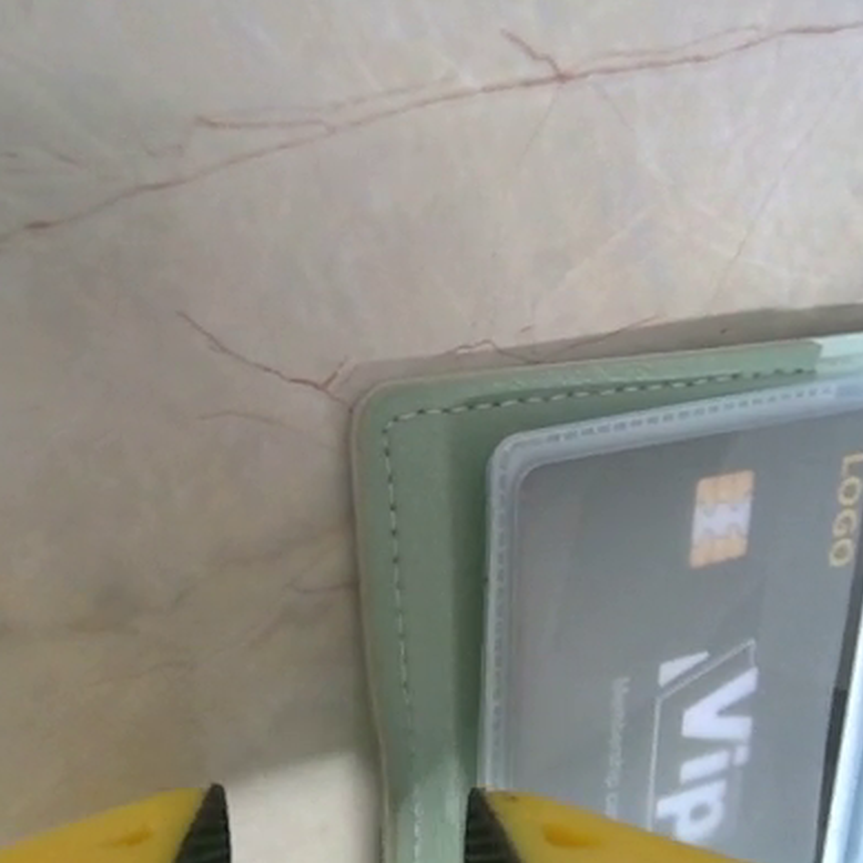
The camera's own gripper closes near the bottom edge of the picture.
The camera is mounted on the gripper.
Shift needed to aim at the dark credit card, excluding any forward motion (centimeters)? 4.5 right, 1.4 up
Tell me the distance from the camera to the dark credit card. In centimeters, please. 11.3
